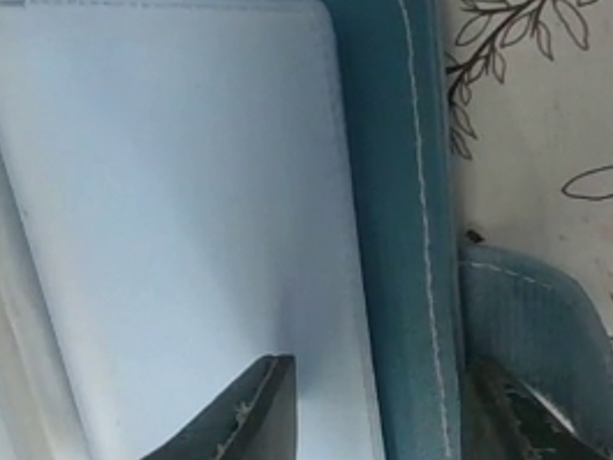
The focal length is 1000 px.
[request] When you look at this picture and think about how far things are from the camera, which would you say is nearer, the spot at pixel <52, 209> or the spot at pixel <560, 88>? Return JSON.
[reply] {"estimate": "spot at pixel <560, 88>"}
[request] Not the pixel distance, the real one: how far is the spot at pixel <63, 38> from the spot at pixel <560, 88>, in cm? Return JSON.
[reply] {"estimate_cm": 7}
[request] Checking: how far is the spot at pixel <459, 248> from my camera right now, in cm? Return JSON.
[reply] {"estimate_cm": 14}
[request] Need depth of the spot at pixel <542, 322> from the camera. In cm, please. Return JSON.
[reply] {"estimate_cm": 14}
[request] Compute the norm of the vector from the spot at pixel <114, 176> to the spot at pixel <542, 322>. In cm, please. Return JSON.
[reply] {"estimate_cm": 7}
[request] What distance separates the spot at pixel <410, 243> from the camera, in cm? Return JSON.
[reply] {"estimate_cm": 14}
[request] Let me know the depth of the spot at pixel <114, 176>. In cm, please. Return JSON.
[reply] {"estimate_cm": 15}
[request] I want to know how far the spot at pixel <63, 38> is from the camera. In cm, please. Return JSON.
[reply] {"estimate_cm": 15}
